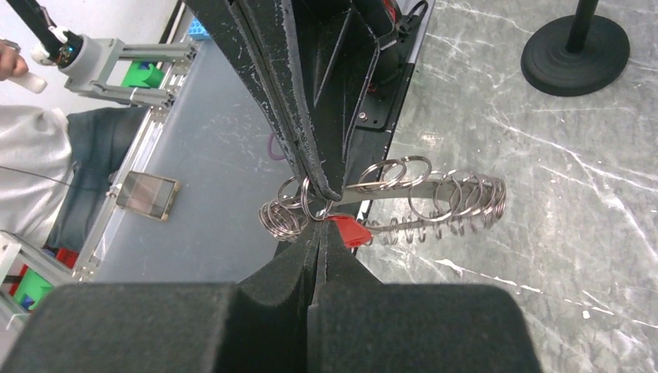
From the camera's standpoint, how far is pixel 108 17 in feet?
6.311

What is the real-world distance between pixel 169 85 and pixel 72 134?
15.62 inches

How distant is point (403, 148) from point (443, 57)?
0.152 meters

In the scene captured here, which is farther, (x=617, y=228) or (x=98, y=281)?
(x=98, y=281)

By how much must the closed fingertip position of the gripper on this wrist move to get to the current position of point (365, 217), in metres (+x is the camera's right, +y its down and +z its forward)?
(0.048, 0.027, 0.313)

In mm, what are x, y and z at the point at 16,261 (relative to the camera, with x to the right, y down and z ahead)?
(-724, 174, 758)

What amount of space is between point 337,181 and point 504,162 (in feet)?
1.132

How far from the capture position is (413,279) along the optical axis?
412mm

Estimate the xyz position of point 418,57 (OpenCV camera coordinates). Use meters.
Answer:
(0.127, -0.193, 0.511)

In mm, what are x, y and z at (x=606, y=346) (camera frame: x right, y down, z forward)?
(261, 155, 320)

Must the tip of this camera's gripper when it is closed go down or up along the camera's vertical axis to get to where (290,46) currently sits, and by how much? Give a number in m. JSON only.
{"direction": "up", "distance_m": 0.066}

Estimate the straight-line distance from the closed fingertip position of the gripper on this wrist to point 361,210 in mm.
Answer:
321

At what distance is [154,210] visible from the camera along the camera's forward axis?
629 millimetres

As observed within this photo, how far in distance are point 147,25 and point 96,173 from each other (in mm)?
1663

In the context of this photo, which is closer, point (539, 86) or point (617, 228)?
point (617, 228)

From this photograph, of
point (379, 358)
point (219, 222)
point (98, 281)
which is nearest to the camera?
point (379, 358)

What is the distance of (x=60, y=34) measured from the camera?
2.497ft

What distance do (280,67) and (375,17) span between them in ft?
0.196

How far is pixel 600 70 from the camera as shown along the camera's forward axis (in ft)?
1.268

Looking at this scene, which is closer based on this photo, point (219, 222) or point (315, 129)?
point (315, 129)

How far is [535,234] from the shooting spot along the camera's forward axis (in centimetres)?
37.4

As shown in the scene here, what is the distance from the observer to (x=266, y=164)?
56.1cm

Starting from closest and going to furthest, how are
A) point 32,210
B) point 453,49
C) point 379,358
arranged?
point 379,358 < point 453,49 < point 32,210

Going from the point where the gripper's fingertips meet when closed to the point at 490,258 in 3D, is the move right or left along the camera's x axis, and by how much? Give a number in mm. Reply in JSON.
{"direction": "right", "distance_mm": 184}

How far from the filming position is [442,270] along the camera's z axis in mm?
401

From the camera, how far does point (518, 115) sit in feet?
1.386

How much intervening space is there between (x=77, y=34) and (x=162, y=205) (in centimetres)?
52.9
